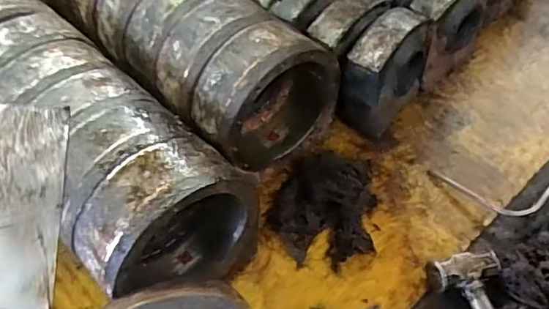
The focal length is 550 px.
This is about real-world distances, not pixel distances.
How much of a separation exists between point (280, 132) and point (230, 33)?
202 millimetres

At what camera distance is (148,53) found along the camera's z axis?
85.2 centimetres

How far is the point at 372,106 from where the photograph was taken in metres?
0.90

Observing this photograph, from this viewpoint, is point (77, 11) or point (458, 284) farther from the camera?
point (77, 11)

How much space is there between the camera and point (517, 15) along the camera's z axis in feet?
3.69

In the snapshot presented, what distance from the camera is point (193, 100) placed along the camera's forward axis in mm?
806

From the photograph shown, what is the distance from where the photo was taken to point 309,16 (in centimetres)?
92.3

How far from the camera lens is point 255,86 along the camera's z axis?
74.6 centimetres

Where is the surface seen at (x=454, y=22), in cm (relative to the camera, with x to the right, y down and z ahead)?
(29.9, -21.9, 91.4)

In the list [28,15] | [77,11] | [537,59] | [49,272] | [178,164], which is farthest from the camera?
[537,59]

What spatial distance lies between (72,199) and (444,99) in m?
0.68

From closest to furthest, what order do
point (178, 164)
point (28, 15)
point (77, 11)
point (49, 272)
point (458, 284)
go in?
1. point (49, 272)
2. point (178, 164)
3. point (458, 284)
4. point (28, 15)
5. point (77, 11)

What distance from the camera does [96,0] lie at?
0.91 metres

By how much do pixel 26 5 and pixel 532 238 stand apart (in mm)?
854

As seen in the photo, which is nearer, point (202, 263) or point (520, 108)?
point (202, 263)

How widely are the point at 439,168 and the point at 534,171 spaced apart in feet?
0.50

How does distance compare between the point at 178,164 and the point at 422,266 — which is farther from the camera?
the point at 422,266

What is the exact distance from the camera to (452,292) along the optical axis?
0.78m

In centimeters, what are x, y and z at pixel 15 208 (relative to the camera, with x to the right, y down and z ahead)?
(-13.5, 2.8, 28.7)

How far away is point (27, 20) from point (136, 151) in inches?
13.07

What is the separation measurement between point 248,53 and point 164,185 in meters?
0.23

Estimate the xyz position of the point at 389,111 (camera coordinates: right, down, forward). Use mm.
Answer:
(198, -73, 946)

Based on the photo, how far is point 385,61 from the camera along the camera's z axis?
839 millimetres
